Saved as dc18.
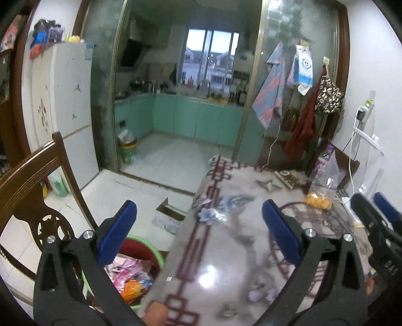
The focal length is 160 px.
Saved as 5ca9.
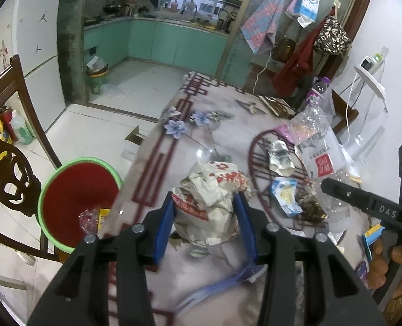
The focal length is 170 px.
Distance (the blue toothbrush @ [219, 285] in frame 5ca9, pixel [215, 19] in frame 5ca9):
313.5 centimeters
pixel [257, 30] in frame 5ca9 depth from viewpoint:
73.0 centimeters
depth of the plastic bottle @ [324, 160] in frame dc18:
49.7 centimeters
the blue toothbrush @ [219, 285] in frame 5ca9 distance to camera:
22.2 centimeters
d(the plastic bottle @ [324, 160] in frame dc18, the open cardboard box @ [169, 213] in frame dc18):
104.4 centimeters
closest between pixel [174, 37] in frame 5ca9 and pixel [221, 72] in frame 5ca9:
pixel [221, 72] in frame 5ca9
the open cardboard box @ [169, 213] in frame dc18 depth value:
109.5 centimeters
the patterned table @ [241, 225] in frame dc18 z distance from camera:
41.5 centimeters
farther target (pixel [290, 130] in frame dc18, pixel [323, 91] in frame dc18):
pixel [290, 130] in frame dc18
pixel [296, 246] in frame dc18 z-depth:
6.1 centimeters
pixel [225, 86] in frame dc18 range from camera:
279.7 centimeters
